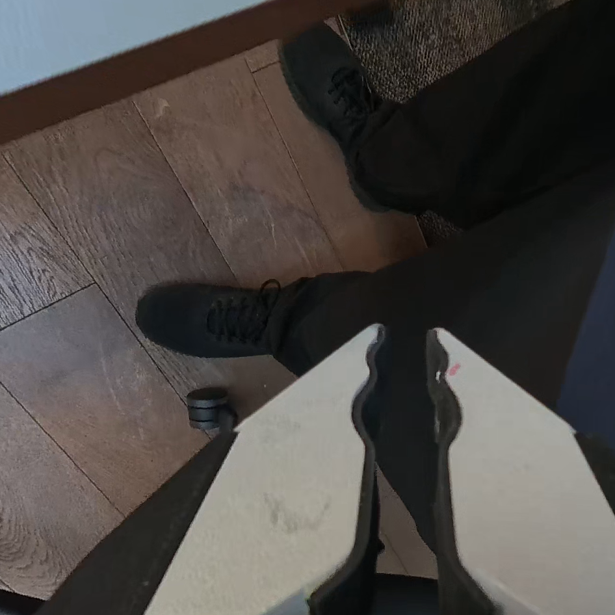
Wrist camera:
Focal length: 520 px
Check: the spot at pixel [525, 218] nearer than 4 inches to camera? Format: JSON -> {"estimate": false}
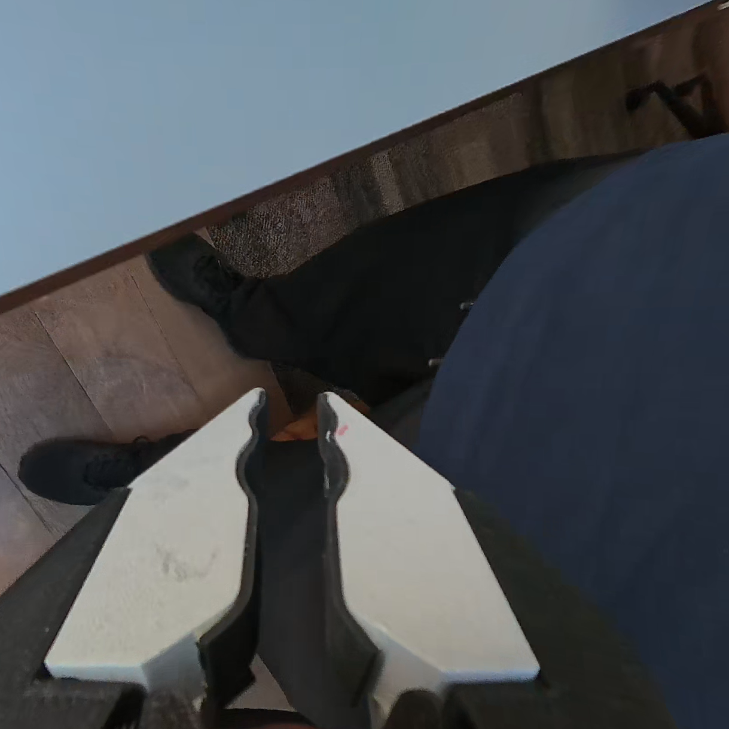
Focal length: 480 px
Check: the spot at pixel [272, 610] nearer than 5 inches to camera? Format: JSON -> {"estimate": false}
